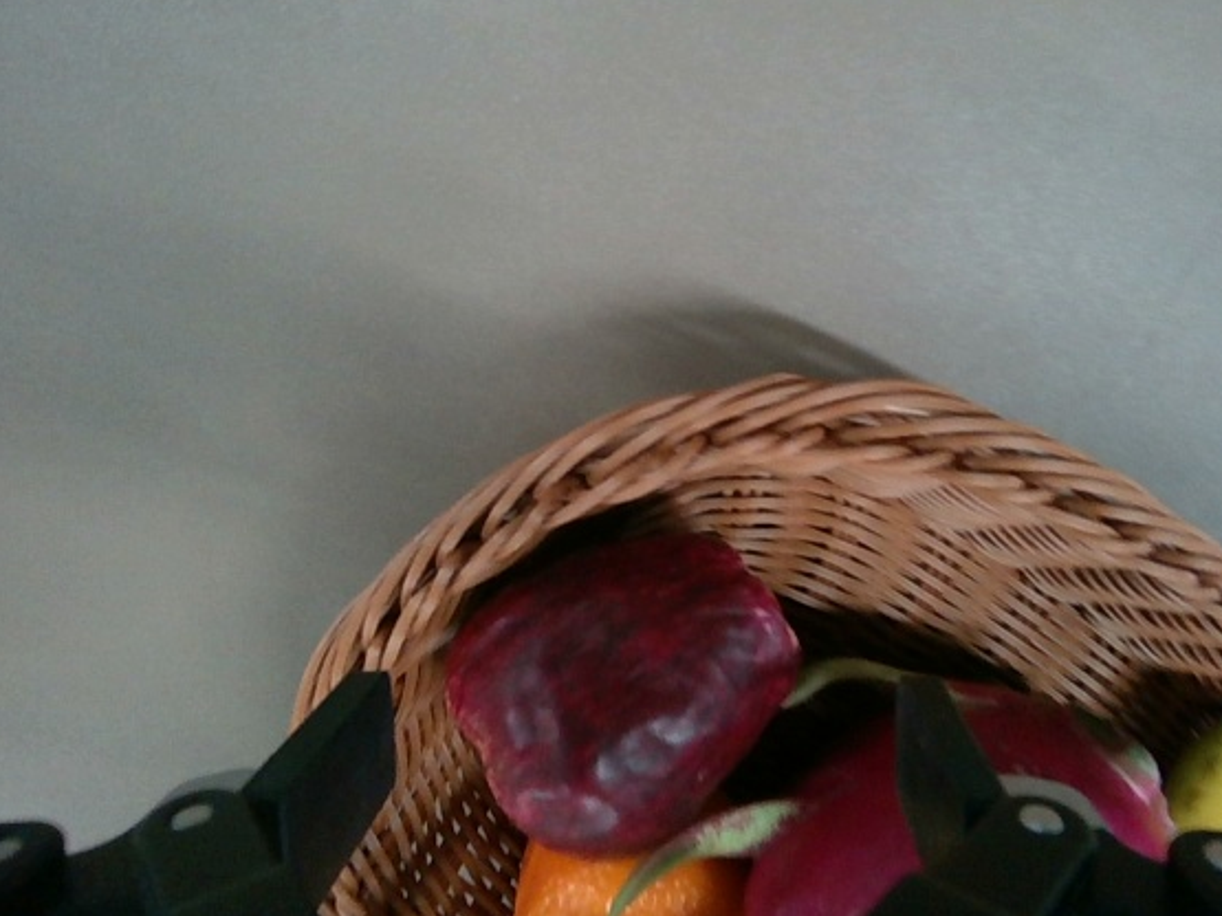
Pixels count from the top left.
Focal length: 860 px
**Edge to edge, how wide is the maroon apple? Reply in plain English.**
About 7.5 cm across.

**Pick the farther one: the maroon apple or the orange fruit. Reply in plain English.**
The orange fruit is further.

